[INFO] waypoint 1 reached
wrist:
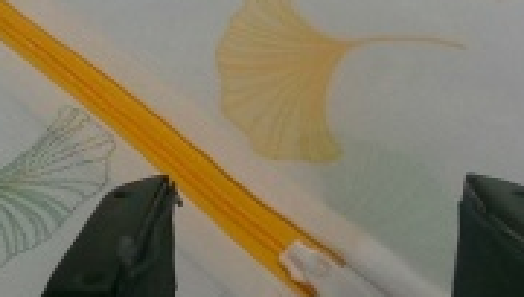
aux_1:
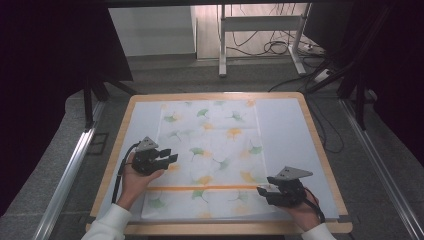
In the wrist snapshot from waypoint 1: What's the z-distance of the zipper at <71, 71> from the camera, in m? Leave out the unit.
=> 0.170
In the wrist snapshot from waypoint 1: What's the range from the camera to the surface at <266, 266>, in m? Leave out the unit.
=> 0.134
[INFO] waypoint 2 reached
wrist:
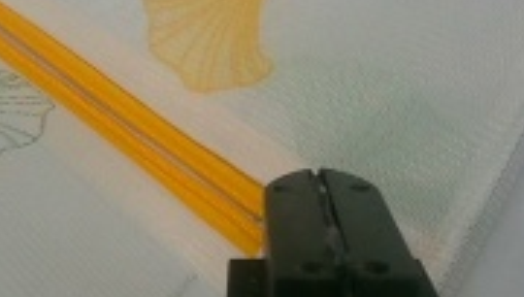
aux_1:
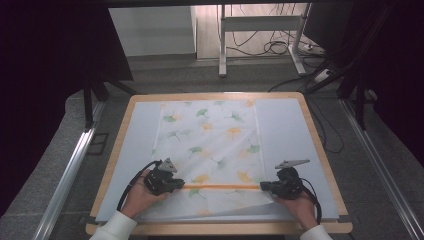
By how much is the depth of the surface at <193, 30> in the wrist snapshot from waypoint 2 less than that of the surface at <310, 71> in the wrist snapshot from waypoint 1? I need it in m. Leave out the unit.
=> 0.041
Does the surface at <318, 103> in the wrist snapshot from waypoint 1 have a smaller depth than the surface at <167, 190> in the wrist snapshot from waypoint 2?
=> no
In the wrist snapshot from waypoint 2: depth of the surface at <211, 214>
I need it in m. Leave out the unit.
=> 0.102
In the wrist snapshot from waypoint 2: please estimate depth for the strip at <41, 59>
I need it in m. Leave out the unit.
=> 0.137
